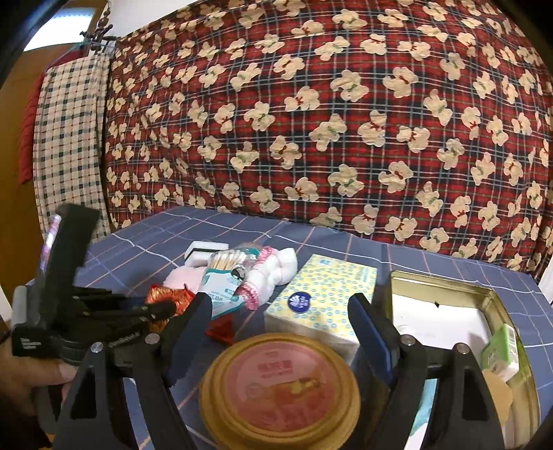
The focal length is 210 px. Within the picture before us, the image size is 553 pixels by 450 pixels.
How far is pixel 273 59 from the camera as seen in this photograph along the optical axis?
360 mm

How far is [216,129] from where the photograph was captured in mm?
470

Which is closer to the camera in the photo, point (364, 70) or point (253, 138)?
point (364, 70)

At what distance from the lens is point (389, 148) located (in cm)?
36.4

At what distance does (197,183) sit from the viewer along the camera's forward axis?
0.588m

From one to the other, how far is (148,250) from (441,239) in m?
0.654

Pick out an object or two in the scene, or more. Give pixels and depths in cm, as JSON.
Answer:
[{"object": "round gold tin", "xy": [280, 391], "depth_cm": 11.3}]

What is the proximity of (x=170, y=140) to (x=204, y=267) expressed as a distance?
0.477m

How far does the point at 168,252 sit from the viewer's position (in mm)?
368

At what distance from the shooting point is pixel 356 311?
0.328 ft

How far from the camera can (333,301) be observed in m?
0.196

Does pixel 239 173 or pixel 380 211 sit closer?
pixel 380 211

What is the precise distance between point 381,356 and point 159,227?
1.754 ft

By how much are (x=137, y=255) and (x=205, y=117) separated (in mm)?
378

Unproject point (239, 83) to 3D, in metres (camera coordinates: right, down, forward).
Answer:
(-0.093, -0.362, 0.397)

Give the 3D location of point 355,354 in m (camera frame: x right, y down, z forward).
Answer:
(0.068, 0.103, 0.161)

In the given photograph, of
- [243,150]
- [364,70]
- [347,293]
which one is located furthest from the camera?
[243,150]

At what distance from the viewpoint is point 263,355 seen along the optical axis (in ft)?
0.462
